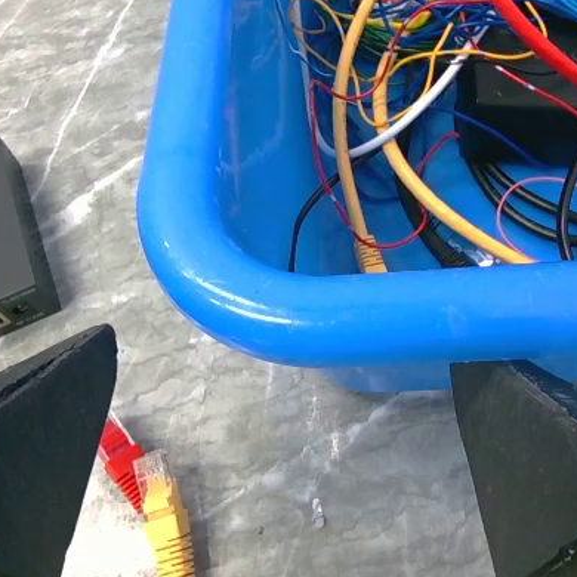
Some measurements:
Gripper needs to line up with the red plug at (119, 450). Right or left?
Left

In image terms, is the needed movement of the yellow plug at (167, 520) to the left or to the right to align it with the gripper?
Right

